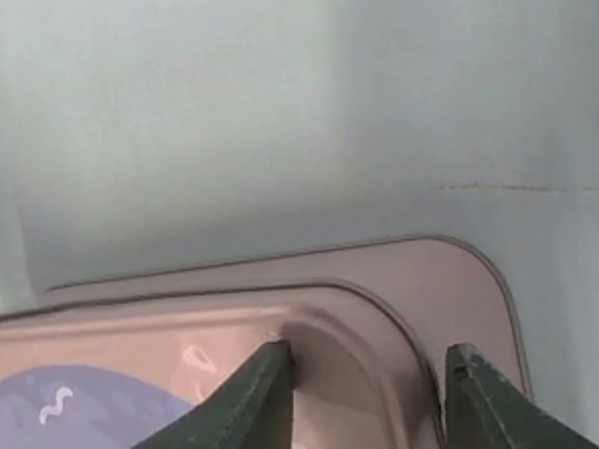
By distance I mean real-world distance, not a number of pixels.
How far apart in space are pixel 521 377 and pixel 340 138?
0.250 feet

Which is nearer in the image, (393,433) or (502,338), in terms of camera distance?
(393,433)

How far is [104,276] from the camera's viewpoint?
0.270 metres

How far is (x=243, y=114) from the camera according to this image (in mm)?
224

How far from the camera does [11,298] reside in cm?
30.0

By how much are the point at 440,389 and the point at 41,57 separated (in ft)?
0.600

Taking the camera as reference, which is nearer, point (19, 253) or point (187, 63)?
point (187, 63)

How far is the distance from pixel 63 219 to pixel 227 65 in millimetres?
89

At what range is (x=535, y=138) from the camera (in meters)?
0.179

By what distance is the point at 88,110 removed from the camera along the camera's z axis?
0.849ft

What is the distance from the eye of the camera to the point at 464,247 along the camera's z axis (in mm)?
191

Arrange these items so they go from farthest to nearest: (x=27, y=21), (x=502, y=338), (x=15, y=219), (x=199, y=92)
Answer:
(x=15, y=219), (x=27, y=21), (x=199, y=92), (x=502, y=338)

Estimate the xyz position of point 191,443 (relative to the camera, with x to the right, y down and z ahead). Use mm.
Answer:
(-13, 26, 95)

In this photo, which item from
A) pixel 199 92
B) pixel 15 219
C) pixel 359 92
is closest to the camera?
pixel 359 92

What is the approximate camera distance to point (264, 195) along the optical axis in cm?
22.5

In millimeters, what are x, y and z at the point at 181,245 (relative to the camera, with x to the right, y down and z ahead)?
(-36, 7, 247)

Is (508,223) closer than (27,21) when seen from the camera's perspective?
Yes

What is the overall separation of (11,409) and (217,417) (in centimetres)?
12.4

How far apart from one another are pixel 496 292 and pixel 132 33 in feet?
0.436

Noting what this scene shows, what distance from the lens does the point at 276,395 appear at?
125 mm

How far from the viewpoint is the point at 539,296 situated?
184mm

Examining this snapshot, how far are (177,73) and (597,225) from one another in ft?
0.417

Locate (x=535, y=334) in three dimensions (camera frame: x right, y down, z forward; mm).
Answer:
(57, 27, 185)
